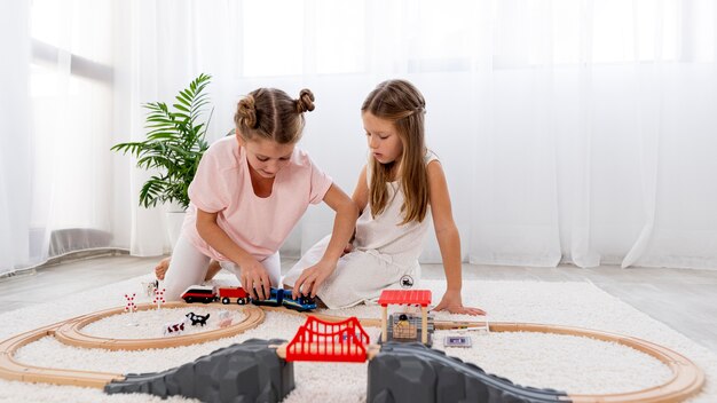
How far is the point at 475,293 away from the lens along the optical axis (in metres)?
1.98

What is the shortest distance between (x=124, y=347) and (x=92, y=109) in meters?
2.29

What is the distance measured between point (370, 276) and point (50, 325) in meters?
0.89

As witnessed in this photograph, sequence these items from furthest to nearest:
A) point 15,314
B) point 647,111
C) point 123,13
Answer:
point 123,13, point 647,111, point 15,314

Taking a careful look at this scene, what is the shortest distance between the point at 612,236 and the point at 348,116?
4.82ft

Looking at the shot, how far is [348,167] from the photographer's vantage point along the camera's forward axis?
3.06 meters

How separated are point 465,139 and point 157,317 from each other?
6.17 feet

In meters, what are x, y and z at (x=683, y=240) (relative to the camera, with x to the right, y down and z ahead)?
(1.56, 0.19, 2.78)

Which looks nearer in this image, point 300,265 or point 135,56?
point 300,265

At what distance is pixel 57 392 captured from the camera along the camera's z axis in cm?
103

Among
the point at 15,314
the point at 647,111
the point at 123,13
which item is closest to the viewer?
the point at 15,314

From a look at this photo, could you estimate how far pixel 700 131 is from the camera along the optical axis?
9.12 feet

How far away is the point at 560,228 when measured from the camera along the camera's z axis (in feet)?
9.50

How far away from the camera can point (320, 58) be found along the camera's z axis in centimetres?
311

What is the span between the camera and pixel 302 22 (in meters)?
3.12

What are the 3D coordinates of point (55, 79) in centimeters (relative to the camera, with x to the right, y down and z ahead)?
(-150, -61, 287)

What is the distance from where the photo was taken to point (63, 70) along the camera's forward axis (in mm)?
2855

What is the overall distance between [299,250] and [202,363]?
2173 millimetres

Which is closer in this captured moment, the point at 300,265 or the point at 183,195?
the point at 300,265

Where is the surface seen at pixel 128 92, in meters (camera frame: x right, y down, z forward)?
(-1.32, -0.63, 3.31)

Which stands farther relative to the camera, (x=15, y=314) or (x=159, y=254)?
(x=159, y=254)

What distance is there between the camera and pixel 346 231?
1.75 metres

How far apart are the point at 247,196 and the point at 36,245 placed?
144cm
